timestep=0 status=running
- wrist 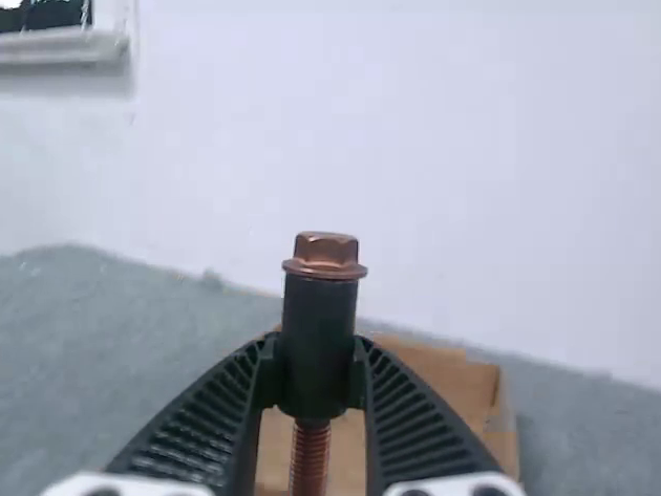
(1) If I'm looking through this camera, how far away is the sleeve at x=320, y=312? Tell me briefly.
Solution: Its depth is about 110 mm.
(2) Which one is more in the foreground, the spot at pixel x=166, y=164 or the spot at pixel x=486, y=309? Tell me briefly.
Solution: The spot at pixel x=486, y=309 is nearer the lens.
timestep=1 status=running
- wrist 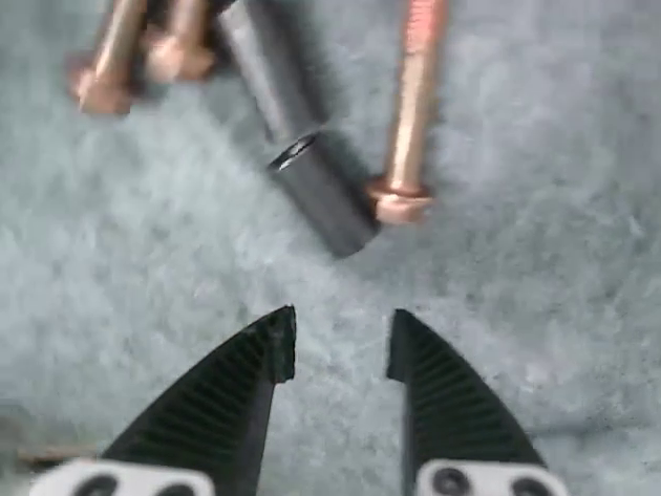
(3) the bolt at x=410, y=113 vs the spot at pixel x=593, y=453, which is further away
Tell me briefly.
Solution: The spot at pixel x=593, y=453 is the more distant one.
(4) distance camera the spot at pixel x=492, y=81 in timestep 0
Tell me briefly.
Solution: 361 mm from the camera.
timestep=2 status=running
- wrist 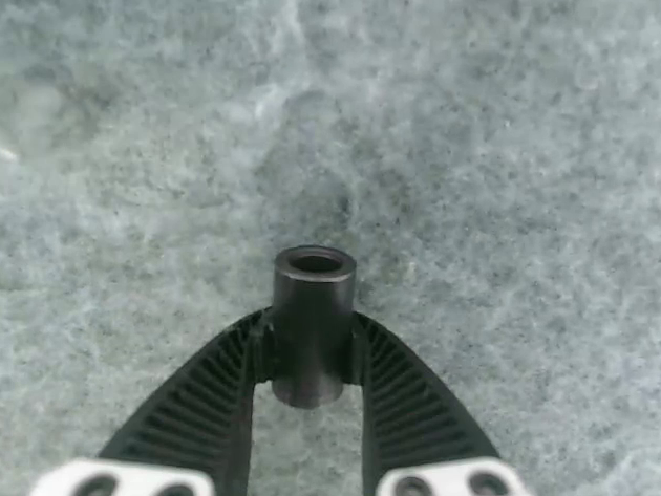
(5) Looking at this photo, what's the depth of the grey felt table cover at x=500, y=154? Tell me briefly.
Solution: About 125 mm.
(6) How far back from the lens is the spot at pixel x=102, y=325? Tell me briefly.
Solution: Close to 129 mm.
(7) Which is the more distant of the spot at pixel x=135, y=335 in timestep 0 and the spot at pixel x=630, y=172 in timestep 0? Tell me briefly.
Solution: The farther one is the spot at pixel x=135, y=335 in timestep 0.
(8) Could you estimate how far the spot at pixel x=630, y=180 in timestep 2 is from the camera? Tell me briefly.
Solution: 127 mm from the camera.
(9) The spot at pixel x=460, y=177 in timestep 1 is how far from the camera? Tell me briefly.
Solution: I'd say 142 mm.
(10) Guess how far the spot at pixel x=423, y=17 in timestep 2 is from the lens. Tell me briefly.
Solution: 119 mm or so.
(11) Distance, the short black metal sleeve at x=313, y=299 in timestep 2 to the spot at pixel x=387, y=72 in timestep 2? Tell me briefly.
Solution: Looks like 62 mm.
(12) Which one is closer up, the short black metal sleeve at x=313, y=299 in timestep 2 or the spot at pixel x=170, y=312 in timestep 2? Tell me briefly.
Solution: The short black metal sleeve at x=313, y=299 in timestep 2 is in front.
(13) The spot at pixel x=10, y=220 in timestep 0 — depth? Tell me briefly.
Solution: Its depth is about 684 mm.
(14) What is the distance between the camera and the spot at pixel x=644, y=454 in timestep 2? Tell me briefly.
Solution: The depth is 140 mm.
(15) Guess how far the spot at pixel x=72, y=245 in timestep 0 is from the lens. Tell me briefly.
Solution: It's 636 mm away.
